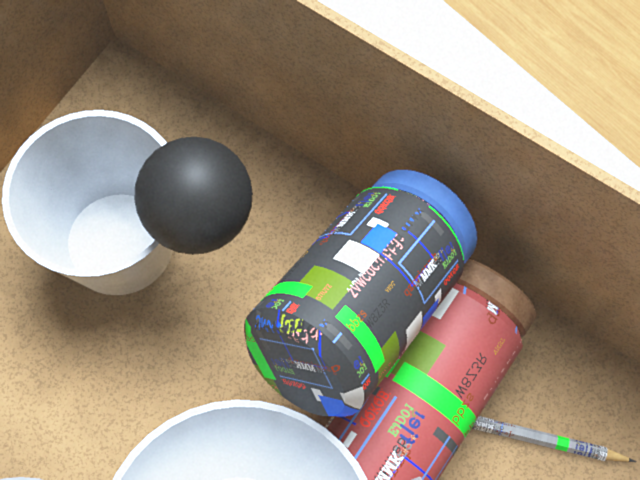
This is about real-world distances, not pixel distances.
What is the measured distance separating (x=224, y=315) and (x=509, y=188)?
186mm

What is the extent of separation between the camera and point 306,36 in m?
0.492

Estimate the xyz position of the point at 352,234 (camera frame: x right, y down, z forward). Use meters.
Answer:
(0.015, -0.003, 0.478)

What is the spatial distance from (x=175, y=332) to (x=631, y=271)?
0.252 metres

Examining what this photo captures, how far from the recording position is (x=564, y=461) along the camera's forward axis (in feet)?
1.860

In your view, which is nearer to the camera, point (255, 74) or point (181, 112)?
point (255, 74)

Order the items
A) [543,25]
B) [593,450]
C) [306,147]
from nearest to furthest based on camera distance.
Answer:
1. [593,450]
2. [306,147]
3. [543,25]

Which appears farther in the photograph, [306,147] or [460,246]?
[306,147]

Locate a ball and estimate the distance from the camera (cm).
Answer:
[193,195], 47.1 cm

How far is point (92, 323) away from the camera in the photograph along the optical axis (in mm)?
588

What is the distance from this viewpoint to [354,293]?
0.456 metres

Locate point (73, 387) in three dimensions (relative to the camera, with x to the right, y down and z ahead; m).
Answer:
(-0.137, 0.082, 0.576)

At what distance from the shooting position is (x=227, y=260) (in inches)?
23.69

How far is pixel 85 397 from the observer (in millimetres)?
575

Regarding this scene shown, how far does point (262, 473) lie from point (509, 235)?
177 millimetres

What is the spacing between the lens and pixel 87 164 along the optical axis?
577 mm

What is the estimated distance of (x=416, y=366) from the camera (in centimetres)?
51.3

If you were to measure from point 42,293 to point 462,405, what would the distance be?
0.249 metres
